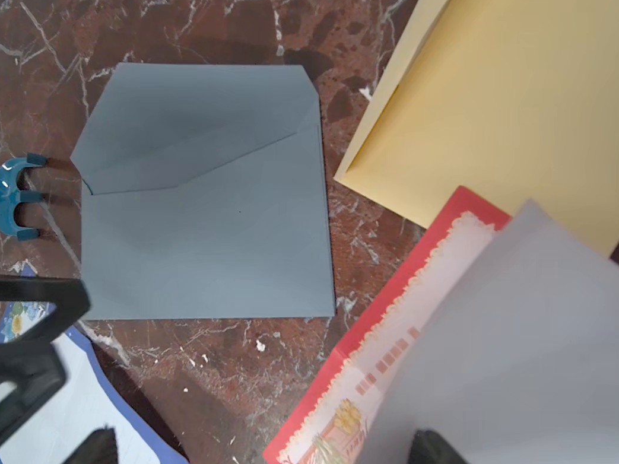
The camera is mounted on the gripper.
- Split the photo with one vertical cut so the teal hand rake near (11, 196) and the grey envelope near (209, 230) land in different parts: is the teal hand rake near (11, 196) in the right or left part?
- left
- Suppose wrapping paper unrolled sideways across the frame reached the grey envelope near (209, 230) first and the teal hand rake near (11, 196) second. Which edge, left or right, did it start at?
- right
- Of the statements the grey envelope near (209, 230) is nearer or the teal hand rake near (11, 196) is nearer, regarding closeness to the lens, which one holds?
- the grey envelope is nearer
